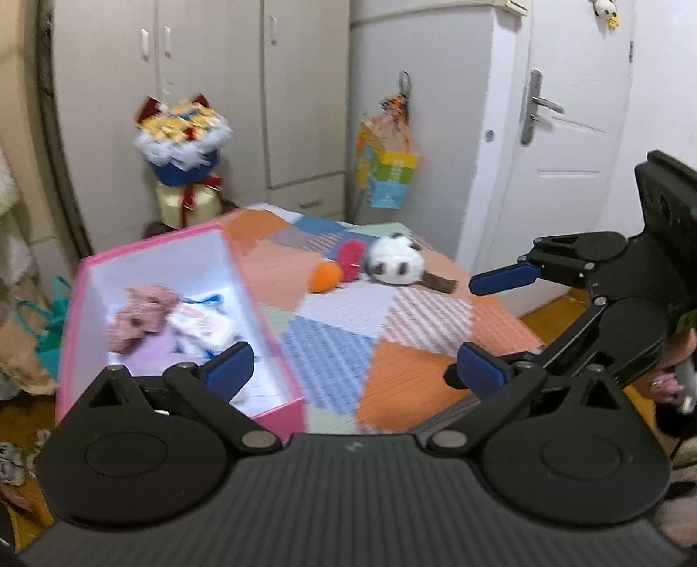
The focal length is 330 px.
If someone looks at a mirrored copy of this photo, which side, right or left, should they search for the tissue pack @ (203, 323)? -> right
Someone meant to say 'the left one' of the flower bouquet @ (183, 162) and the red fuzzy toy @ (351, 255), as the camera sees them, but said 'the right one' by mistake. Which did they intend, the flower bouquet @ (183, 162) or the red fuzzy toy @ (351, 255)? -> the flower bouquet
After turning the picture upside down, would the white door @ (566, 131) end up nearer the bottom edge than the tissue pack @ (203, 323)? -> yes
